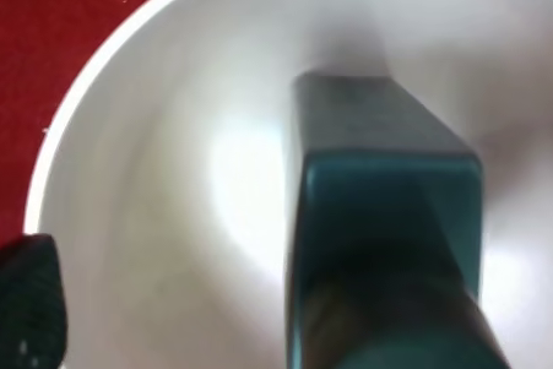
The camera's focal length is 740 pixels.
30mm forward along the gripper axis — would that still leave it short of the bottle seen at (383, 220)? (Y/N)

N

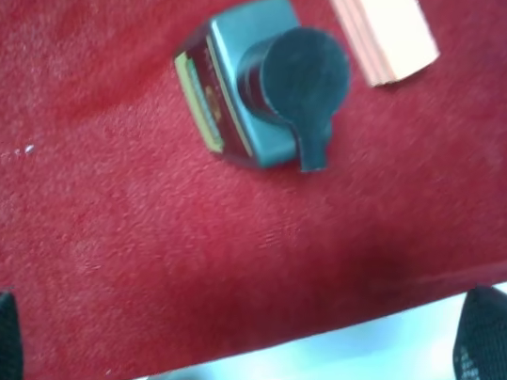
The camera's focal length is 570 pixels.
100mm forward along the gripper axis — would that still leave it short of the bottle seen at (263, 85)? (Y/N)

N

